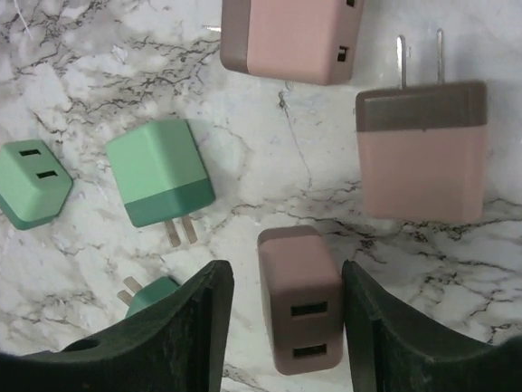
If the gripper moves 0.04 m in the direction it points, is it still short of the green plug near [157, 167], or not? (Y/N)
Y
left or right for the green plug near [157, 167]
left
